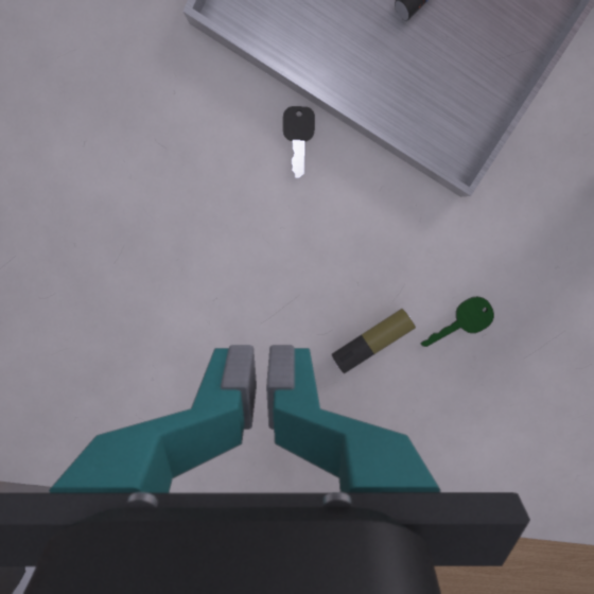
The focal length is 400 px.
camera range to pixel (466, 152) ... 285 mm
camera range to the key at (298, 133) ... 279 mm
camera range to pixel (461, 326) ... 311 mm
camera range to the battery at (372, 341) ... 297 mm
